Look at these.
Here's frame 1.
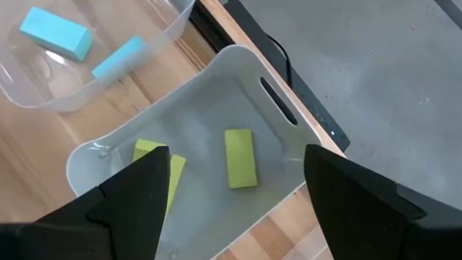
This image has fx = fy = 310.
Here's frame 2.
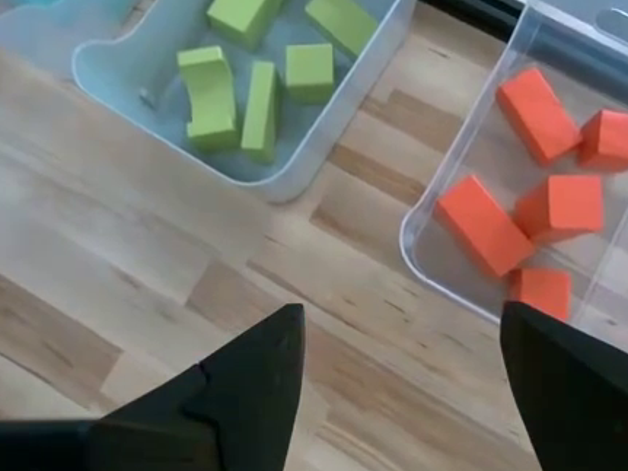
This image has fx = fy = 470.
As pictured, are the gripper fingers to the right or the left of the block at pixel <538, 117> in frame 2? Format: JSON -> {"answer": "left"}
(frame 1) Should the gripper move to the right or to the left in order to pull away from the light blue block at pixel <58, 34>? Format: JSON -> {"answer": "right"}
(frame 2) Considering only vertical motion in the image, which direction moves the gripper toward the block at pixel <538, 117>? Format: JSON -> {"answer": "up"}
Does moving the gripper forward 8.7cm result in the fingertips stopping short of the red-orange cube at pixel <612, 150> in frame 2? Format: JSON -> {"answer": true}
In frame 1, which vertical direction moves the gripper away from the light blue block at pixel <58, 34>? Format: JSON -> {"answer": "down"}
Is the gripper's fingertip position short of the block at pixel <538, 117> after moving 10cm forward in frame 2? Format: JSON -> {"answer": true}
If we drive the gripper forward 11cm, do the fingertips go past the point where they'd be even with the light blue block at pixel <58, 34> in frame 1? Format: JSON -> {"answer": false}
